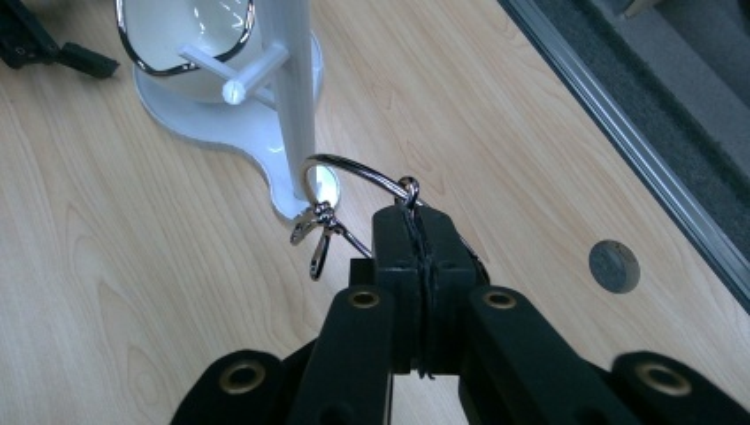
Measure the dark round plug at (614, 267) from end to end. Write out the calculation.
Real size ≈ 4.8 cm
Endpoints: (614, 241), (614, 293)
Apparent size = 293 - 241 = 52 px
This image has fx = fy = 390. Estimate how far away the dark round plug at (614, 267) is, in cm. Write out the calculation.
Depth = focal length * real size / apparent size = 390 * 4.8 / 52 = 36.0 cm
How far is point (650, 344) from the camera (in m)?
0.331
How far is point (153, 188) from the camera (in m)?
0.319
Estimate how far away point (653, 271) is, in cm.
35.4
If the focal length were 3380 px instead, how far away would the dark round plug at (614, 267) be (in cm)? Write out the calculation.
Depth = focal length * real size / apparent size = 3380 * 4.8 / 52 = 312.0 cm
